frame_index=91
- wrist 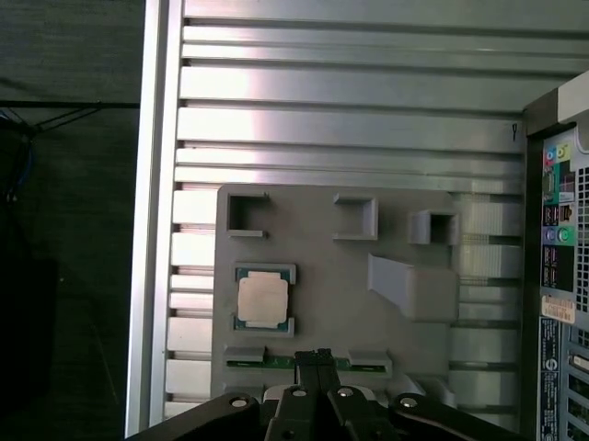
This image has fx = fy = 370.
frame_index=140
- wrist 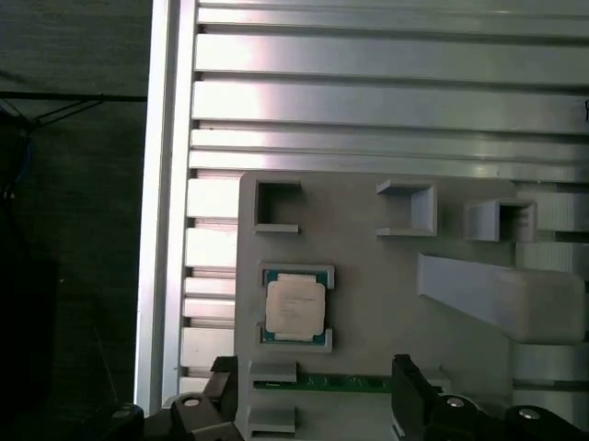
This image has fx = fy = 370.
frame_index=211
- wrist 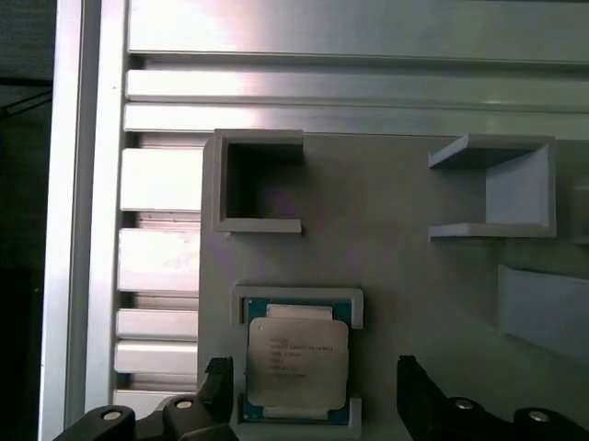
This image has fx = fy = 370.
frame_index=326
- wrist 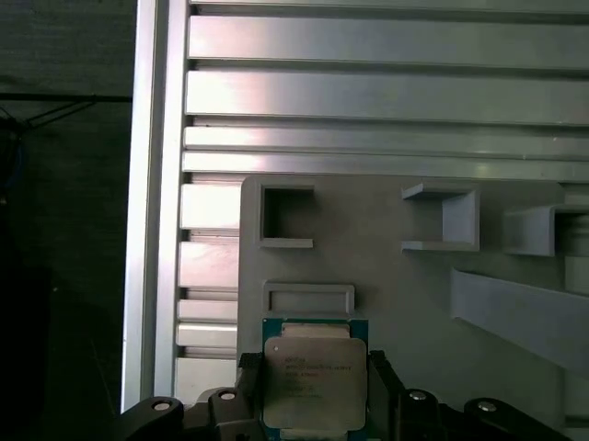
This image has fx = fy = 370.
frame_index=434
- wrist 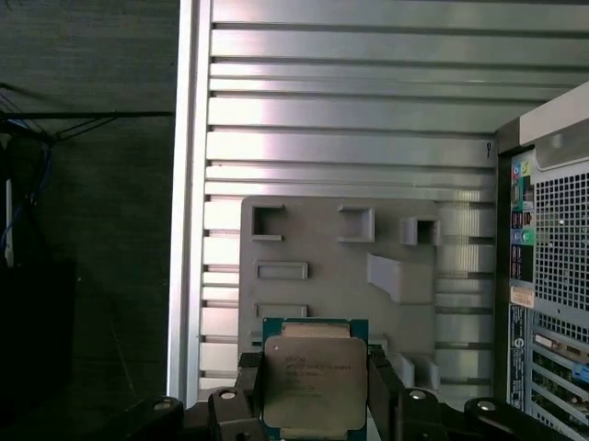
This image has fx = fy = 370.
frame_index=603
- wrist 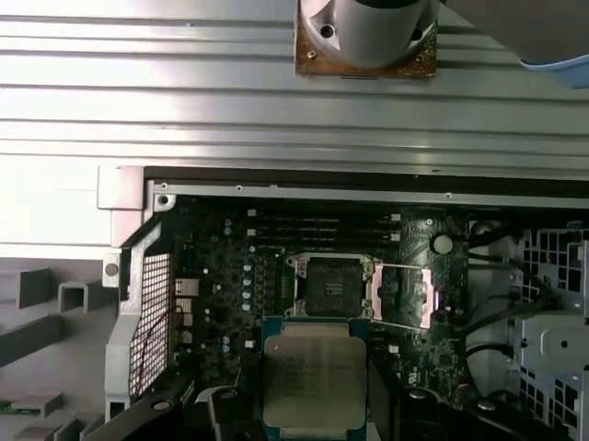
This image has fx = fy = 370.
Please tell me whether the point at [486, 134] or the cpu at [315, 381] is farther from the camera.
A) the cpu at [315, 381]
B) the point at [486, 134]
B) the point at [486, 134]
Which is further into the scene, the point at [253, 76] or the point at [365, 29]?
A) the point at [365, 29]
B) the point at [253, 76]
B) the point at [253, 76]
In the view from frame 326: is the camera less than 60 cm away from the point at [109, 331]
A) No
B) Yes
A) No
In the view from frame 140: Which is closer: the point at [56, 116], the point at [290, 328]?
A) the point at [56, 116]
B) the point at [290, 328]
B) the point at [290, 328]
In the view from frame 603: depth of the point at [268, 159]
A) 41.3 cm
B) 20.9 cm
A) 41.3 cm
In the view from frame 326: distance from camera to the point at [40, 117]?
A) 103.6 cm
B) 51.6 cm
A) 103.6 cm
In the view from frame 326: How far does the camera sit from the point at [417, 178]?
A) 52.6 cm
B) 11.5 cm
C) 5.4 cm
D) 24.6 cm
D) 24.6 cm
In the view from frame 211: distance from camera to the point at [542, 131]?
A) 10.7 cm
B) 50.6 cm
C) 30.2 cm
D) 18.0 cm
D) 18.0 cm
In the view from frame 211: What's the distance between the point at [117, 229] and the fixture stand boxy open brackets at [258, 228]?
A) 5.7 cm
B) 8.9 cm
B) 8.9 cm
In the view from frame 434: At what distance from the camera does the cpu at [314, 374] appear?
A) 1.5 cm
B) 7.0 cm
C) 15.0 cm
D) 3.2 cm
C) 15.0 cm
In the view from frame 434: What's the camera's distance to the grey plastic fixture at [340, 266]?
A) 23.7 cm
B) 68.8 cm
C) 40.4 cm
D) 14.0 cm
C) 40.4 cm
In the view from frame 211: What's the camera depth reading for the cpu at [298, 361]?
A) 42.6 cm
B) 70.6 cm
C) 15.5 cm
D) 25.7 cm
C) 15.5 cm
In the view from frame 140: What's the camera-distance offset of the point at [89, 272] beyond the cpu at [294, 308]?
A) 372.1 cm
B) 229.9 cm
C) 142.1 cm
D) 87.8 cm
D) 87.8 cm
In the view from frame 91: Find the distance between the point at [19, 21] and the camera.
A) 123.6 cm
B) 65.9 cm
A) 123.6 cm
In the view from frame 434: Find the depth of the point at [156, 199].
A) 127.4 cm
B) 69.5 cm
A) 127.4 cm
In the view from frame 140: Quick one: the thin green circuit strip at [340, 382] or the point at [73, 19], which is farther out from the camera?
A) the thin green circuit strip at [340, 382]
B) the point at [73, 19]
B) the point at [73, 19]
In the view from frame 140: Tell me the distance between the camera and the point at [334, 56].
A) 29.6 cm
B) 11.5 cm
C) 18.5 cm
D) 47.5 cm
A) 29.6 cm
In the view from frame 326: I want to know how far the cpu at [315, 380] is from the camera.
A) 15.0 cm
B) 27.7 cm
A) 15.0 cm
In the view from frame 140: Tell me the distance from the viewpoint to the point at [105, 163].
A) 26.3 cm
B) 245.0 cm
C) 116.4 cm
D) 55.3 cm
C) 116.4 cm
